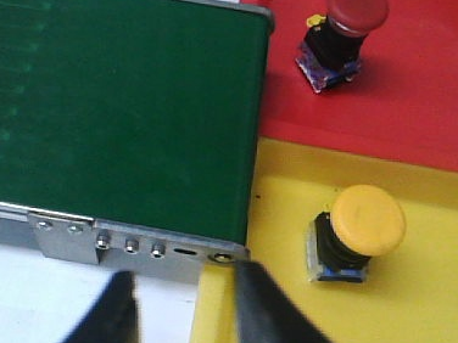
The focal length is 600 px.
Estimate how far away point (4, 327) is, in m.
0.341
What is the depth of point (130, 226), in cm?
29.9
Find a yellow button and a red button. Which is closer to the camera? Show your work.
Yellow button: pixel (368, 218), depth ≈ 30.7 cm
Red button: pixel (357, 3), depth ≈ 36.5 cm
Compare the depths: 30.7 < 36.5
Closer: yellow button
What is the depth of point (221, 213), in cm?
30.7
